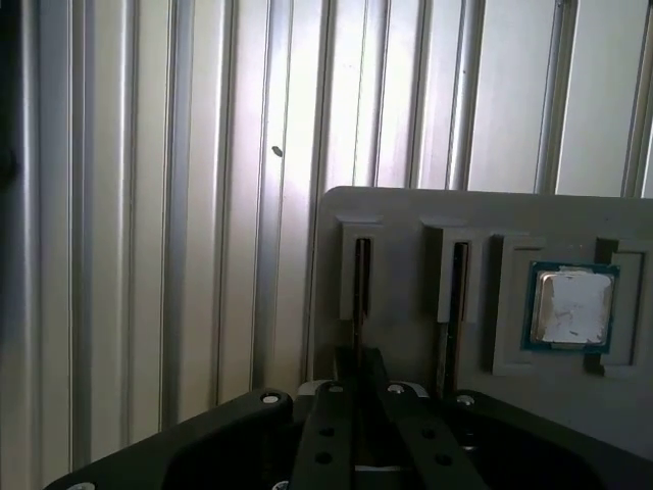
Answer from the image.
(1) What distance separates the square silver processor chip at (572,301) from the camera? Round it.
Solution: 16 cm.
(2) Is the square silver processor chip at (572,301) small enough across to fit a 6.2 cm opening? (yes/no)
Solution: Yes.
